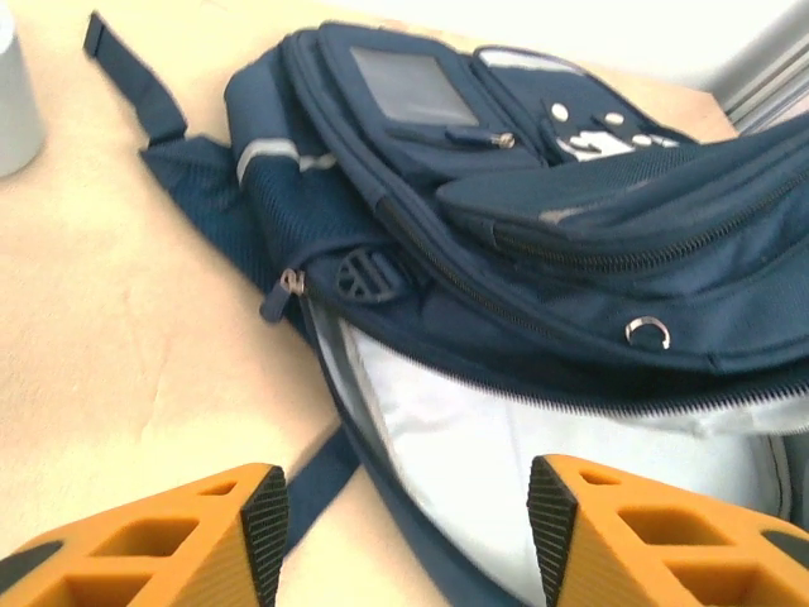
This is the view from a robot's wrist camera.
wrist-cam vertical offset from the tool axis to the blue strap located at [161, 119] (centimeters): up 4.0
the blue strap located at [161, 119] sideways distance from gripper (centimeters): left 14.9
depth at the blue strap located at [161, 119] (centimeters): 30.1
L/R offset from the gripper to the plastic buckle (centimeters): left 1.6
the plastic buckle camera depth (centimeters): 23.6
